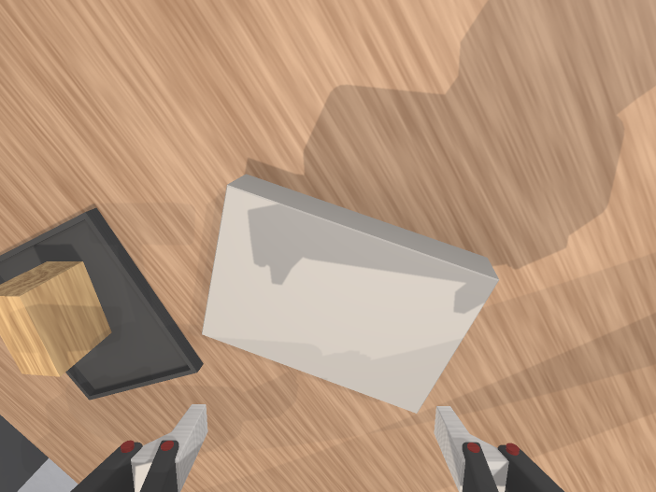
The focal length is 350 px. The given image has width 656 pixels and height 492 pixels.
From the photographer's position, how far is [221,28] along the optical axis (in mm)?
206

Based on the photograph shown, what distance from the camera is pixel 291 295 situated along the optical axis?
23.7 centimetres

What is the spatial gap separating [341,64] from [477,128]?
8.8 centimetres

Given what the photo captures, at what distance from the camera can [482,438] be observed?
300 millimetres

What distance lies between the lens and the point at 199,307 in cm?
29.7

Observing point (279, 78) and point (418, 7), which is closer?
point (418, 7)

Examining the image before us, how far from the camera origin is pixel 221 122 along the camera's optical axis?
0.751 ft

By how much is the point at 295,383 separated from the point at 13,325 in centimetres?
22.2

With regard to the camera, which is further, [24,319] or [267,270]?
[24,319]

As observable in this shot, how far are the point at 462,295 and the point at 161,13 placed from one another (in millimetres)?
250

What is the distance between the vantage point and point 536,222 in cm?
22.0

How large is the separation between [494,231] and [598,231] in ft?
0.195

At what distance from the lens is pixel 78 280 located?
291 millimetres

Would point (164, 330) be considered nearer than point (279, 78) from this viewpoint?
No

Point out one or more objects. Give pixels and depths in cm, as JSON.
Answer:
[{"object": "tray", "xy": [123, 303], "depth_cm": 30.7}, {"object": "block", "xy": [49, 317], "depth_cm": 26.6}, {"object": "box", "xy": [340, 292], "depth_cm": 22.9}]

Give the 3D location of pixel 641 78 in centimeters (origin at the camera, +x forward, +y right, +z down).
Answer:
(18.1, 16.3, -8.7)

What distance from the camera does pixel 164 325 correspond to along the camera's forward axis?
0.298 metres

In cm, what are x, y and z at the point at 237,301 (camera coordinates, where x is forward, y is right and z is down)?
(24.7, -6.4, 3.9)
